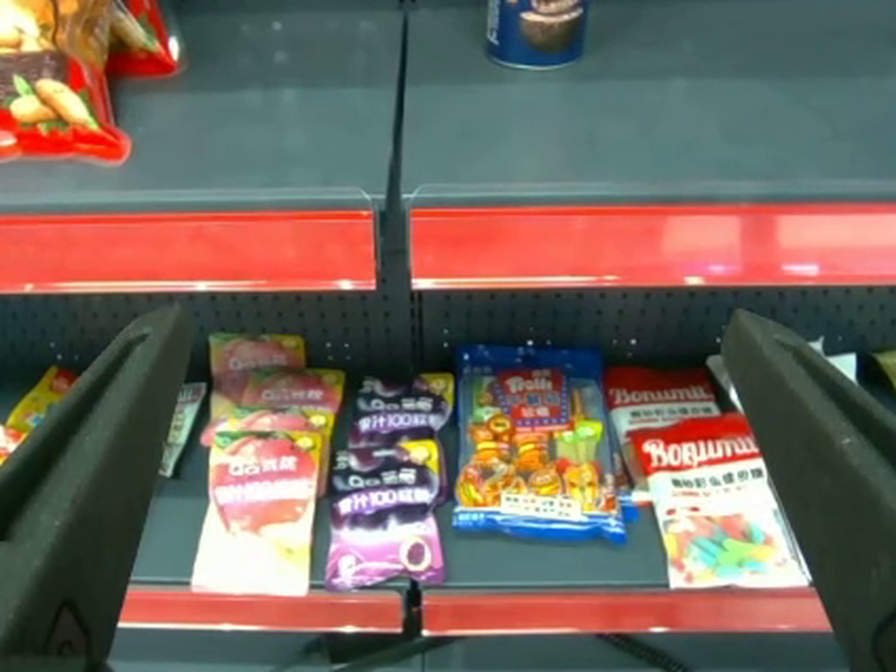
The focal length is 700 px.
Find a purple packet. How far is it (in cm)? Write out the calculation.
Pixel: (385, 499)
Opposite edges: (333, 515), (432, 513)
Span in the image = sqrt((432 - 333)^2 + (515 - 513)^2) = 99 px
Real span: about 9.5 cm
Distance from the camera = focal length * real span / span in the image = 700 * 9.5 / 99 = 67.2 cm
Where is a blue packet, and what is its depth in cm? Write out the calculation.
Pixel: (537, 440)
Opposite edges: (459, 440), (611, 444)
Span in the image = sqrt((611 - 459)^2 + (444 - 440)^2) = 152 px
Real span: about 15.2 cm
Distance from the camera = focal length * real span / span in the image = 700 * 15.2 / 152 = 70.0 cm
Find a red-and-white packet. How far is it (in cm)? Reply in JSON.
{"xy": [696, 499], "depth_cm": 65.1}
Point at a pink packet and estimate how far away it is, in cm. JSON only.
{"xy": [263, 489], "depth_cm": 66.8}
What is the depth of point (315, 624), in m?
0.63
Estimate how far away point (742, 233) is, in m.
0.34
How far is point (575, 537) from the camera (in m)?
0.65
